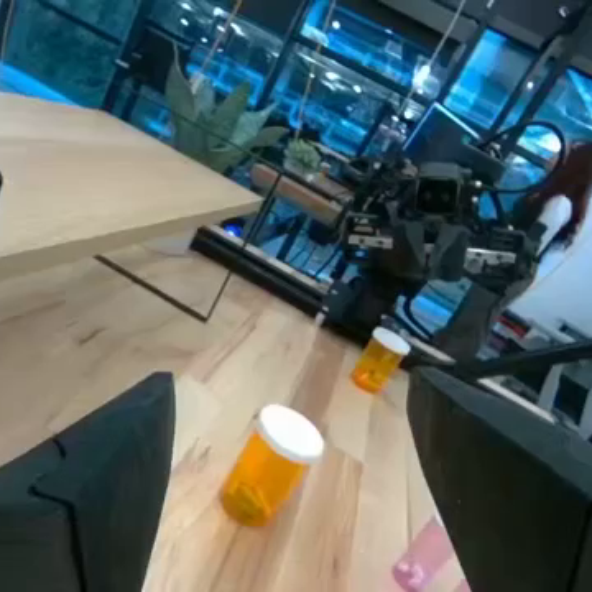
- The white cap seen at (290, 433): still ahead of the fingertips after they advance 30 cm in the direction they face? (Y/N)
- N
